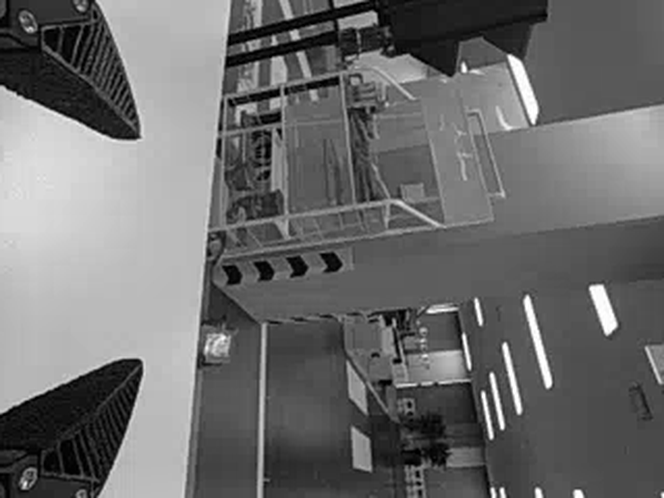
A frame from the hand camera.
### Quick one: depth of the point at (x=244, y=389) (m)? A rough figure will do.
2.9

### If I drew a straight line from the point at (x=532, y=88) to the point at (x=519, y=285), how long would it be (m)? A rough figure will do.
3.4

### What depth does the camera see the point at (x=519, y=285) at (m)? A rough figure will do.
2.8

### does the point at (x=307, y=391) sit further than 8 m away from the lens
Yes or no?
no

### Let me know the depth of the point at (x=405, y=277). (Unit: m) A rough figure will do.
2.6

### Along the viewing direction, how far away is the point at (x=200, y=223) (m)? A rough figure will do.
0.6

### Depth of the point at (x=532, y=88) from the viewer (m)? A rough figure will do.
5.2

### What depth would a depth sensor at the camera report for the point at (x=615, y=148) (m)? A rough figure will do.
2.4

